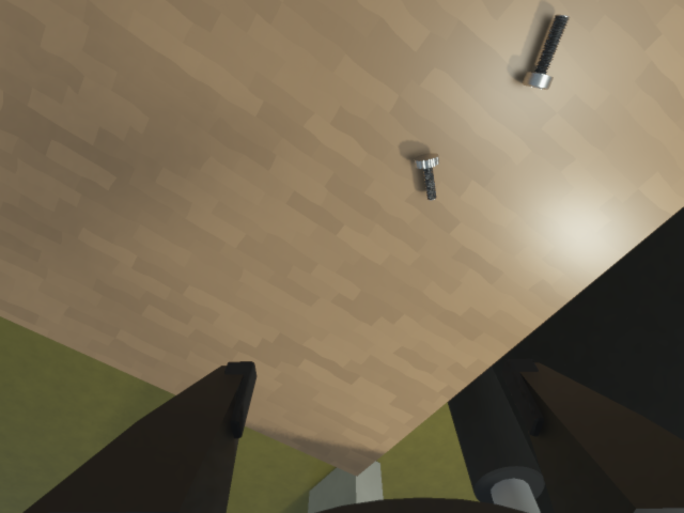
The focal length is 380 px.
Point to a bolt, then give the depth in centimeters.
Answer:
(428,172), 30.4 centimeters

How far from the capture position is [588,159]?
31.1 centimetres

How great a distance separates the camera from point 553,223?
0.34m

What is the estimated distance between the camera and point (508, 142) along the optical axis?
30.5cm

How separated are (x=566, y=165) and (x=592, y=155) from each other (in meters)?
0.02

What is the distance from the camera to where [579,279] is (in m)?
0.36

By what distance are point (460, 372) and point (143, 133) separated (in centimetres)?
38.5

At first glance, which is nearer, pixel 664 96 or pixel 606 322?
pixel 664 96

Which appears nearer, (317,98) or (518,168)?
(317,98)

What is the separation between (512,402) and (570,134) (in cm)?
61.6

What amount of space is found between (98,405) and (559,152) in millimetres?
1607

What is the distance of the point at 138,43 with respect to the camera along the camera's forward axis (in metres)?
0.27

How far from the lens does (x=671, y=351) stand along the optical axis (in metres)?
0.57

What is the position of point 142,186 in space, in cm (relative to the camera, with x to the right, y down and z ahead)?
(-16.9, -5.9, 32.4)

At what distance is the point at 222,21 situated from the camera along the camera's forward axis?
268 mm

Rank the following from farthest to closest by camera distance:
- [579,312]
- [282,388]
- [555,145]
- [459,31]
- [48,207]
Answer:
[579,312] → [282,388] → [48,207] → [555,145] → [459,31]

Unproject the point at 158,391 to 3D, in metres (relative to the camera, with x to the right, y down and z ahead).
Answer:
(-0.638, 0.470, 1.328)

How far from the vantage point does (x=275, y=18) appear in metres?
0.27
